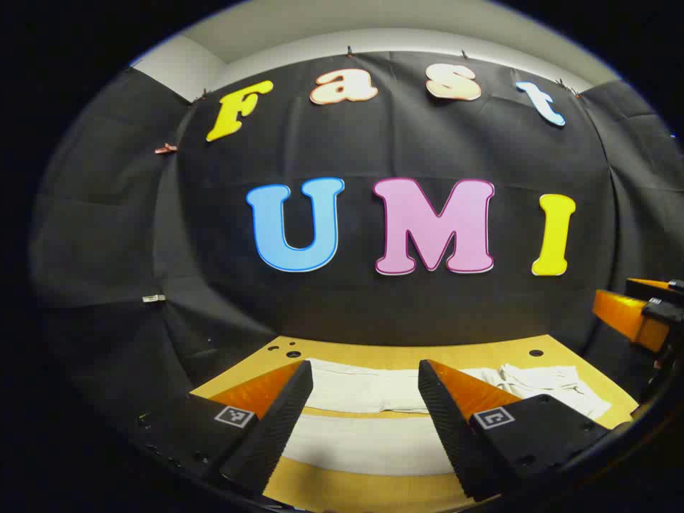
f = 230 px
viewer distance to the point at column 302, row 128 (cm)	66
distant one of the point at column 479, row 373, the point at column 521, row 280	point at column 521, row 280
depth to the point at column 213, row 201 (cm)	78
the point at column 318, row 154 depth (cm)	66
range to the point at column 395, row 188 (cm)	61
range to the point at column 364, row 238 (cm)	66
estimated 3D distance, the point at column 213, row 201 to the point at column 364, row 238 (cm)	62
